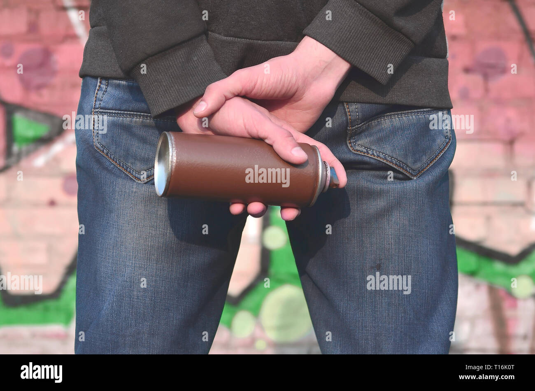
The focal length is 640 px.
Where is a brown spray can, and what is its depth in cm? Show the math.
Location: (237, 171)
Edges: (155, 160), (337, 183)
Span in pixels = sqrt((337 - 155)**2 + (183 - 160)**2) = 183 px
Actual span ~ 17.5 cm
Distance = focal length * actual span / span in pixels = 640 * 17.5 / 183 = 61.2 cm
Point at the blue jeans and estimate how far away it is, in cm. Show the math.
Location: (332, 240)
Edges: (80, 235), (452, 237)
Span in pixels = sqrt((452 - 80)**2 + (237 - 235)**2) = 372 px
Actual span ~ 40.2 cm
Distance = focal length * actual span / span in pixels = 640 * 40.2 / 372 = 69.2 cm
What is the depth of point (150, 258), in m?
0.66
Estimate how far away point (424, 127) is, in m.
0.71
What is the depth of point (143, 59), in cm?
63.5
